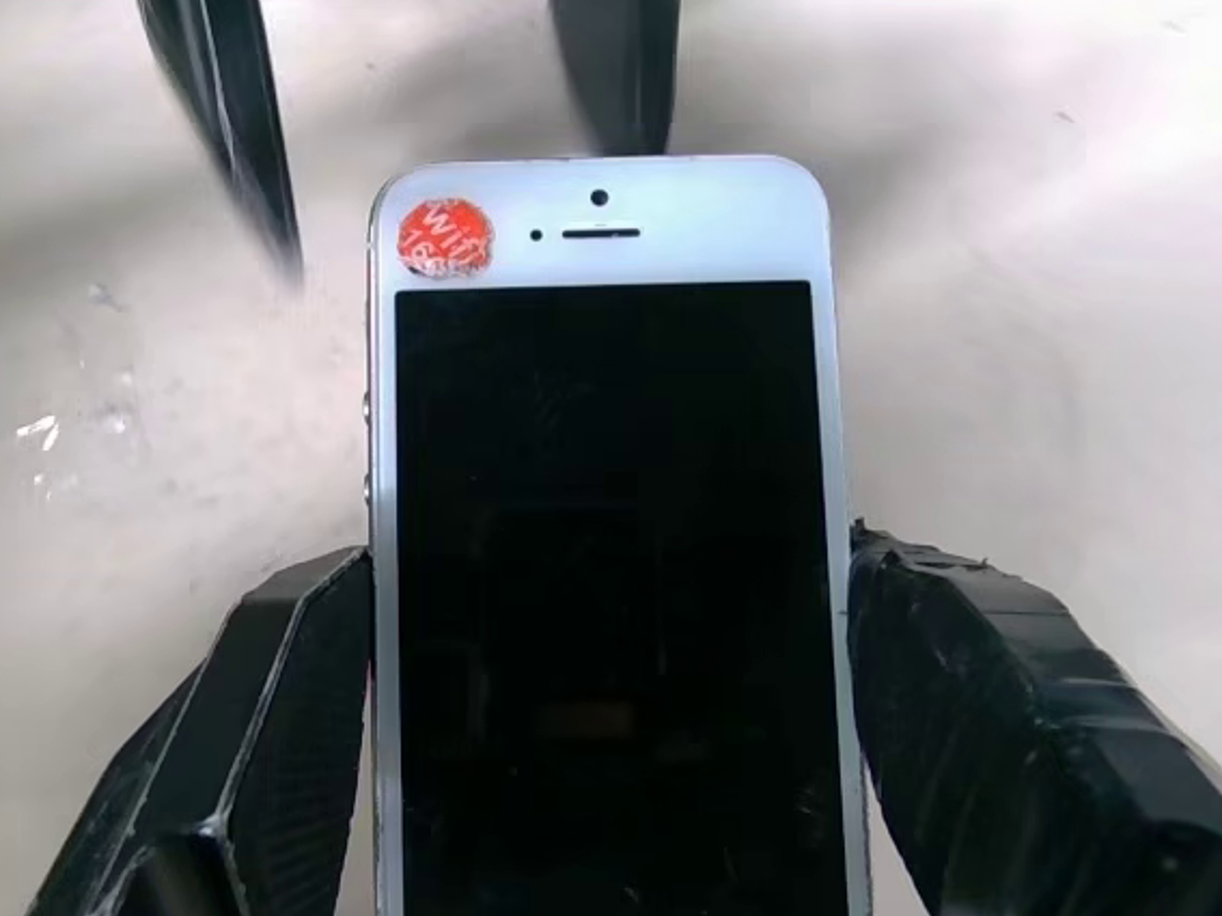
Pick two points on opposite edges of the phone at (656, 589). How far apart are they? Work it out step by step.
Actual size ≈ 5.3 cm
Endpoints: (376, 597), (848, 585)
Size in pixels = √((848 − 376)² + (597 − 585)²) = 472 px
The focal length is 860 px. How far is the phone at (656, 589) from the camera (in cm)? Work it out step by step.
Depth = focal length × actual size / size in pixels = 860 × 5.3 / 472 = 9.7 cm
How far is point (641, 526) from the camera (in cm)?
9.7
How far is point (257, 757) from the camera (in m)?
0.06
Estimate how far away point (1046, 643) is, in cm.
6.7
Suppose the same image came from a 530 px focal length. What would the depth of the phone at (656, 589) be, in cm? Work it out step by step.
Depth = focal length × actual size / size in pixels = 530 × 5.3 / 472 = 6.0 cm
